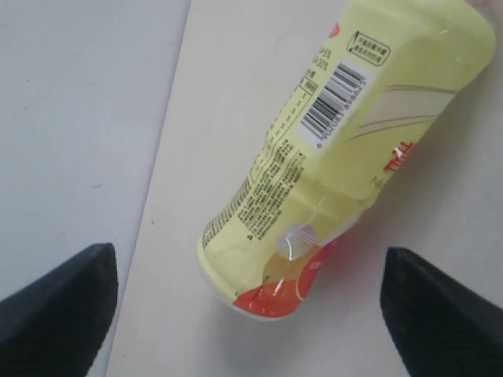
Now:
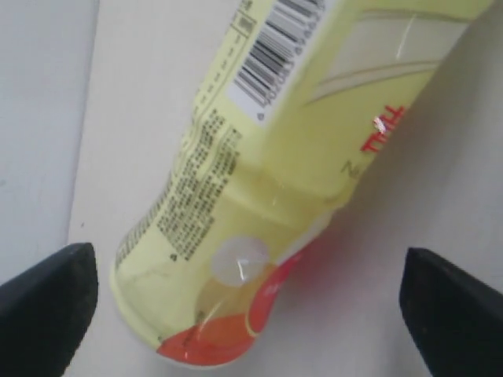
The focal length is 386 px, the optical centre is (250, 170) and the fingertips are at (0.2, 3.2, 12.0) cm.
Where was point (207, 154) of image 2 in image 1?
[279, 168]
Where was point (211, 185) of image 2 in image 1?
[281, 189]
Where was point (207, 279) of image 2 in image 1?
[273, 253]
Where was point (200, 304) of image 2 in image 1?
[267, 270]
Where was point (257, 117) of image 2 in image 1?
[317, 146]
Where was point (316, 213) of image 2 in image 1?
[350, 210]
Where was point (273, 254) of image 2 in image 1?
[320, 238]
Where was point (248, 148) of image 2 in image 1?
[310, 165]
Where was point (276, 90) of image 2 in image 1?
[330, 130]
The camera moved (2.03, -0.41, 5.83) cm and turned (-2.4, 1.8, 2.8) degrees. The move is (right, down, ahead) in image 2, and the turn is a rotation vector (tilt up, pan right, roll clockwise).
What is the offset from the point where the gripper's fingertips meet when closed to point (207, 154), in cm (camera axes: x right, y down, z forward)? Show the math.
Same point in image 1: (279, 168)
Lens distortion: small
Corrected for the turn = (279, 168) rotated by (2.4, -1.8, -2.8) degrees = (266, 151)
Shift in x = 266 − 207 = 59 px
Pixels from centre = 266 − 250 = 16 px
Depth = (focal length × move right − pixels from centre × move ahead) / shift = (386 × 2.03 − 16 × 5.83) / 59 = (783.58 − 93.28) / 59 = 690.3 / 59 = 11.7 cm
Right of the camera = (x − centre x) × depth / focal length = (207 − 250) × 11.7 / 386 = -1.3 cm
Down from the camera = (y − centre y) × depth / focal length = (154 − 170) × 11.7 / 386 = -0.5 cm
From the fingertips = (right, down, depth) − fingertips = (-1.3, -0.5, 11.7) − (0.2, 3.2, 12.0) = (-1.5, -3.7, -0.3) cm
Between the fingers? no
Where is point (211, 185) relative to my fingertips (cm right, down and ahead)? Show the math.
Same point in image 1: (281, 189)
Lens distortion: small
Corrected for the turn = (281, 189) rotated by (2.4, -1.8, -2.8) degrees = (269, 172)
Shift in x = 269 − 211 = 58 px
Pixels from centre = 269 − 250 = 19 px
Depth = (focal length × move right − pixels from centre × move ahead) / shift = (386 × 2.03 − 19 × 5.83) / 58 = (783.58 − 110.77) / 58 = 672.81 / 58 = 11.6 cm
Right of the camera = (x − centre x) × depth / focal length = (211 − 250) × 11.6 / 386 = -1.2 cm
Down from the camera = (y − centre y) × depth / focal length = (185 − 170) × 11.6 / 386 = 0.5 cm
From the fingertips = (right, down, depth) − fingertips = (-1.2, 0.5, 11.6) − (0.2, 3.2, 12.0) = (-1.4, -2.7, -0.4) cm
Between the fingers? no
